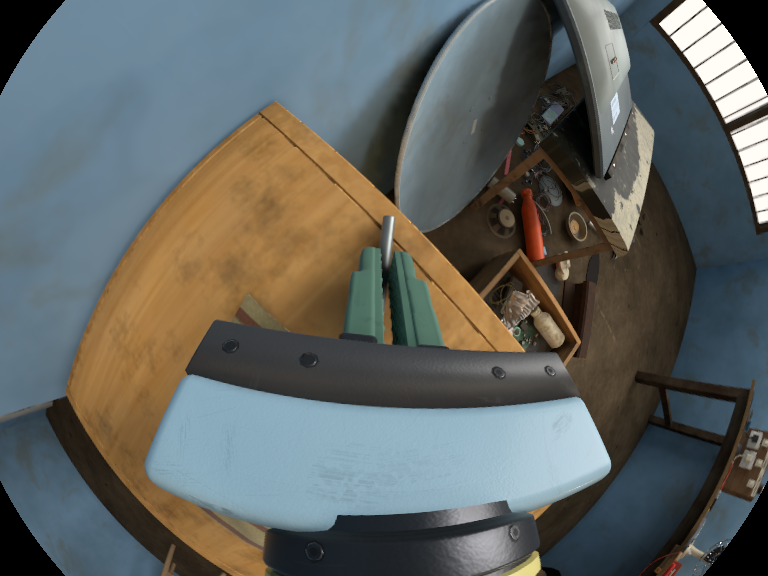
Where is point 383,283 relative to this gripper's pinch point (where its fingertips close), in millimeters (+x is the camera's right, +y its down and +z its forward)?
(0, 11, -1)

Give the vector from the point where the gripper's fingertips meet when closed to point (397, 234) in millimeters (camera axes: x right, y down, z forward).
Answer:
(9, -21, 13)

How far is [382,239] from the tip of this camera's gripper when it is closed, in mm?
15

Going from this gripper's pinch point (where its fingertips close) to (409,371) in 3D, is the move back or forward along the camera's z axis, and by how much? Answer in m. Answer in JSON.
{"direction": "back", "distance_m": 0.091}

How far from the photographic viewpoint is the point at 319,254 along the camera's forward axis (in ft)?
0.52

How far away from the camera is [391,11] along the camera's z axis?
14.0 cm

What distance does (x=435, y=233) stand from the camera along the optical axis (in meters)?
0.77

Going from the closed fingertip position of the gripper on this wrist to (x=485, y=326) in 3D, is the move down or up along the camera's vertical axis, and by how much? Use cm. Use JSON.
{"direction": "down", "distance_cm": 4.1}

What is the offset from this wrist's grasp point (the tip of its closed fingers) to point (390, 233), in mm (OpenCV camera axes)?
(4, -19, 1)

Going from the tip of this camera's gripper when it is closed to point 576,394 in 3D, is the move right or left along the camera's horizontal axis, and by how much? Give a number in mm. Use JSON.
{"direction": "right", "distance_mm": 59}

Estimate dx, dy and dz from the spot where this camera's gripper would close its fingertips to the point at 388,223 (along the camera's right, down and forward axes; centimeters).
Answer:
(0.3, -2.5, 0.1)

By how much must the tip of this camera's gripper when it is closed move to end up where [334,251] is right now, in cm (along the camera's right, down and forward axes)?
(-3.1, -0.9, 0.7)

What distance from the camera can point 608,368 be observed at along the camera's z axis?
0.83 m

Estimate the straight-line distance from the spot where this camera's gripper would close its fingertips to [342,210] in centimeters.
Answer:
4.6

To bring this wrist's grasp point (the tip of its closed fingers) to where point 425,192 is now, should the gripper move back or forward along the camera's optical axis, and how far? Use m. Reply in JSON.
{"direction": "forward", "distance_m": 0.379}

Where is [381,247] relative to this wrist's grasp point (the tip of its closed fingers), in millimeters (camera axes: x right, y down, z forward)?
(-2, -10, 1)

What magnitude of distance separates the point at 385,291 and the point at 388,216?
0.05 m

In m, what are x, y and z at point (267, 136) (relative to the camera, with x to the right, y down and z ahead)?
(-0.088, -0.114, 0.159)
